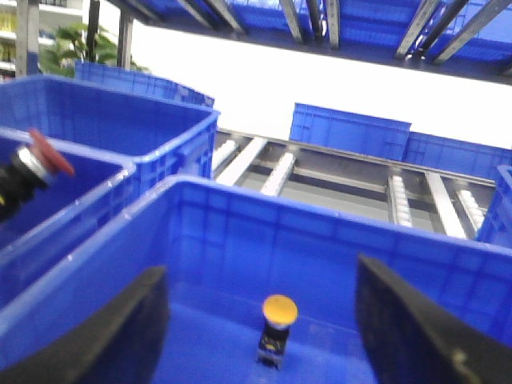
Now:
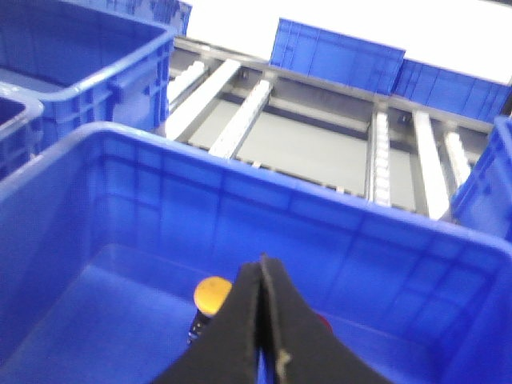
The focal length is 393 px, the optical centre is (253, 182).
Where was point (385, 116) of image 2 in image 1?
[400, 178]
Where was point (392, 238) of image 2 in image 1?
[424, 256]
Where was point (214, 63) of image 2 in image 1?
[244, 141]
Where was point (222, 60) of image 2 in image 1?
[251, 138]
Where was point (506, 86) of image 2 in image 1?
[508, 150]
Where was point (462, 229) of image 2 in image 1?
[480, 243]
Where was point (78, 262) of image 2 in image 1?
hidden
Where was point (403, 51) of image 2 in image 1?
[409, 124]
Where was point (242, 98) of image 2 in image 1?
[270, 168]
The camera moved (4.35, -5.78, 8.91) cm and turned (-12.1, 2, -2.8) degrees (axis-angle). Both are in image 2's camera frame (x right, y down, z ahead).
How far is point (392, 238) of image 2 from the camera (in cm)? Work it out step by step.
Match in image 1: (424, 256)
Lens distortion: small
With the camera's turn undone = (424, 256) rotated by (12.1, -2, 2.8) degrees = (403, 179)
Disparity in y = 179 - 238 = -59 px
Pixels from centre = 179 - 182 = -3 px
Depth = (focal length * move down - pixels from centre * move ahead) / disparity = (393 * (-5.78) - (-3) * 8.91) / (-59) = (-2271.54 - (-26.73)) / (-59) = -2244.81 / (-59) = 38.0 cm
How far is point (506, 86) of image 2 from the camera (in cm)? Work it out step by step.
Match in image 1: (508, 150)
Lens distortion: small
With the camera's turn undone = (508, 150) rotated by (12.1, -2, 2.8) degrees = (501, 78)
Disparity in y = 78 - 86 = -8 px, too small to triangulate
Depth: about 156.4 cm
